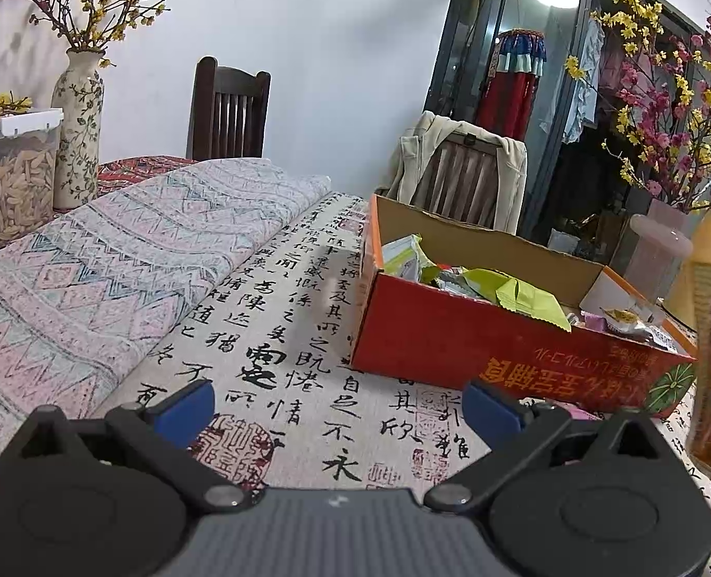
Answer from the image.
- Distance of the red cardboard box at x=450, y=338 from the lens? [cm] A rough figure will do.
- About 23 cm from the camera.
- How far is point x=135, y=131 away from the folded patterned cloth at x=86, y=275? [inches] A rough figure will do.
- They're about 20 in apart.
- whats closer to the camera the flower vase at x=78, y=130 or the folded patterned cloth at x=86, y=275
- The folded patterned cloth, by the look of it.
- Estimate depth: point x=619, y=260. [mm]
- The camera is 3022 mm from point x=619, y=260.
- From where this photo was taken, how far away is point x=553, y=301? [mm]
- Maybe 231 mm.
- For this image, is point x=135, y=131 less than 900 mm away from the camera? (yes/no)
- Yes
